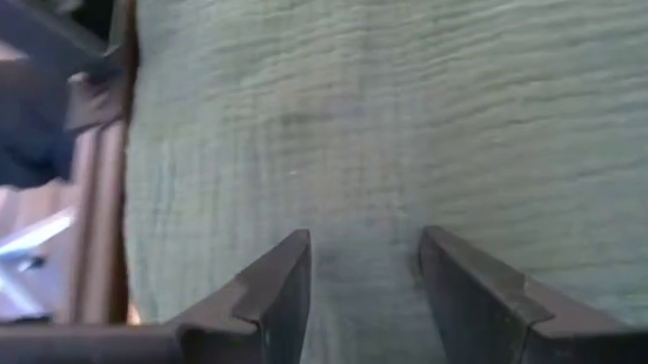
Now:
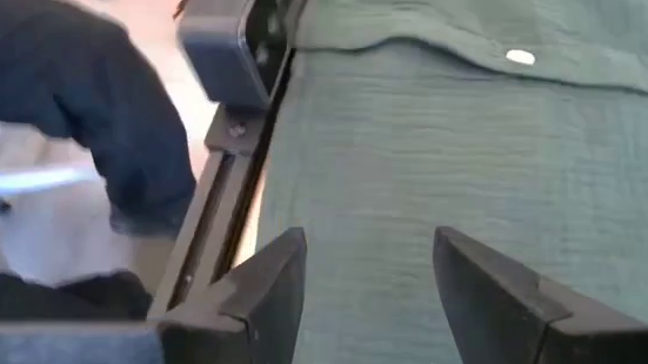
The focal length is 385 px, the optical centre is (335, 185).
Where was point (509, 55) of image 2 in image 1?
out of view
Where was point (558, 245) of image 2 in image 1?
[499, 59]
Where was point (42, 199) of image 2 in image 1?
hidden
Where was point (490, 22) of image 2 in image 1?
out of view
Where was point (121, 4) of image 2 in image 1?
hidden
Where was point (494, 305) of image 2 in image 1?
on the gripper
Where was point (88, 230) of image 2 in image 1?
hidden
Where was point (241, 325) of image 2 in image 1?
on the gripper
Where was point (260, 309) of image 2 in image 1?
on the gripper
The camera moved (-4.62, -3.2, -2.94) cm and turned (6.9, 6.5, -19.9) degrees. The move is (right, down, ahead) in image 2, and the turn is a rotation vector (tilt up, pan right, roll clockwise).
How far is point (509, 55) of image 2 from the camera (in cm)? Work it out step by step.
Same point in image 1: out of view, so can't triangulate
Estimated depth ≈ 20.0 cm
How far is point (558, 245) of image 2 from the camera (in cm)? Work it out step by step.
Same point in image 1: (499, 59)
Lens distortion: small
Without the rotation = (499, 59) rotated by (-6.9, -6.5, 19.9) degrees = (470, 163)
Shift in x = 470 - 558 = -88 px
Pixels from centre = 470 - 335 = 135 px
Depth = (focal length × move right - pixels from centre × move ahead) / shift = (385 × (-4.62) - 135 × (-2.94)) / (-88) = (-1778.7 - (-396.9)) / (-88) = -1381.8 / (-88) = 15.7 cm
